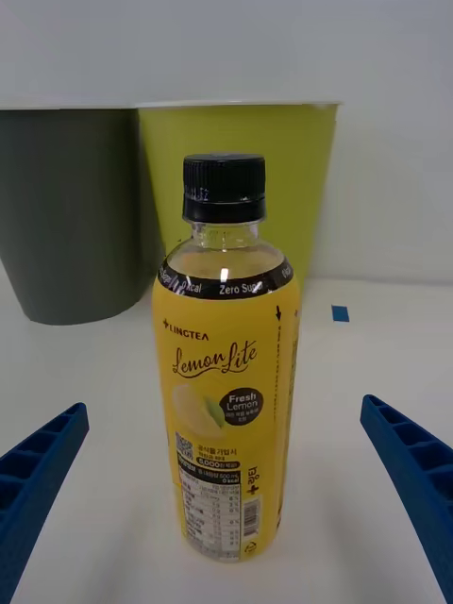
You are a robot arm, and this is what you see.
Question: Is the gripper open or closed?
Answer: The gripper is open.

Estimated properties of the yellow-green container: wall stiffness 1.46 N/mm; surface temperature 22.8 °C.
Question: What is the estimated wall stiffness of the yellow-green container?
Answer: 1.46 N/mm

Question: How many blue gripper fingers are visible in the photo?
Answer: Two fingers

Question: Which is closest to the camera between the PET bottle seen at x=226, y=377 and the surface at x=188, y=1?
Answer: The closer one is the PET bottle seen at x=226, y=377.

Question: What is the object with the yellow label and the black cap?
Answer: It is a plastic bottle of lemon-flavoured drink.

